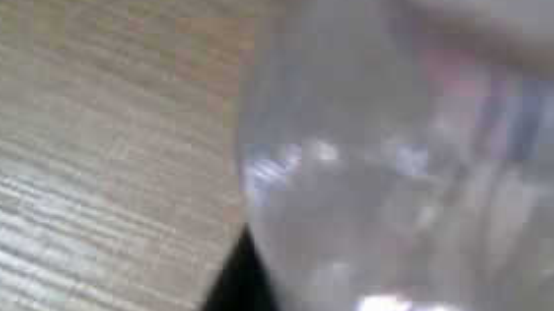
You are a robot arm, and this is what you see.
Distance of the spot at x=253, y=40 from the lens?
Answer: 25.6 centimetres.
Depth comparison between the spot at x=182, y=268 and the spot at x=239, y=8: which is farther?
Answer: The spot at x=239, y=8.
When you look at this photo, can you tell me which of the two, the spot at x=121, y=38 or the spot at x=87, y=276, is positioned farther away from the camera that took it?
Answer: The spot at x=121, y=38.
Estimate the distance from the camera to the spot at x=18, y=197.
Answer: 22.4 centimetres.
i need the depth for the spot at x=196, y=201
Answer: 22.4 centimetres.
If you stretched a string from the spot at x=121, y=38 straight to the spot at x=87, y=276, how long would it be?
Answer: 9.3 centimetres.
